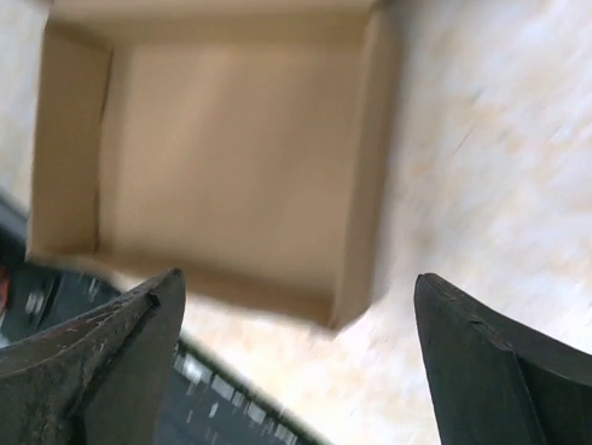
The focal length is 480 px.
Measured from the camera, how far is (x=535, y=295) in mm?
287

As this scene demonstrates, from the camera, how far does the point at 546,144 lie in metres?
0.280

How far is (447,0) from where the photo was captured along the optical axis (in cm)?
29.7

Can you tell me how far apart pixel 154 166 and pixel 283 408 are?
22.0 centimetres

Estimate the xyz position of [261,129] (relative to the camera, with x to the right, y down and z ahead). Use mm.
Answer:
(-26, -69, 354)

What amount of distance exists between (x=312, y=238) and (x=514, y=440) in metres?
0.266

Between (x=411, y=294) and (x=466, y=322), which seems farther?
(x=411, y=294)

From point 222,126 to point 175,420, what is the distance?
0.245 metres

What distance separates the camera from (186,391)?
39.3 cm

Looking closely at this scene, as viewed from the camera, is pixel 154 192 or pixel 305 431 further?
pixel 154 192

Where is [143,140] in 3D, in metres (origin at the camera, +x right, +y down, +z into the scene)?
(-0.128, -0.068, 0.398)

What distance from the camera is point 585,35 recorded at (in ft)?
0.882

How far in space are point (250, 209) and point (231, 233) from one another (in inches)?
1.00

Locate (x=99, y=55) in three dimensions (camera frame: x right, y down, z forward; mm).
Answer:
(-164, -140, 397)

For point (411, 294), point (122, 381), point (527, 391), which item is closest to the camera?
point (527, 391)

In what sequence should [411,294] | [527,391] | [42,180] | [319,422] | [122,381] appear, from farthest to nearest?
[42,180] → [319,422] → [411,294] → [122,381] → [527,391]

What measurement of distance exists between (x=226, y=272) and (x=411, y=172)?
161mm

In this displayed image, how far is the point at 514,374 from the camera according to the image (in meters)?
0.080

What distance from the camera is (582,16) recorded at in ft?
0.881

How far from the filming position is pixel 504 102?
0.288m

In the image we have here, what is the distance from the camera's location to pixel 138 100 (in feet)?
1.306

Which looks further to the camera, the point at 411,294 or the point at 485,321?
the point at 411,294

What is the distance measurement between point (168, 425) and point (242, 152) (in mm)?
237
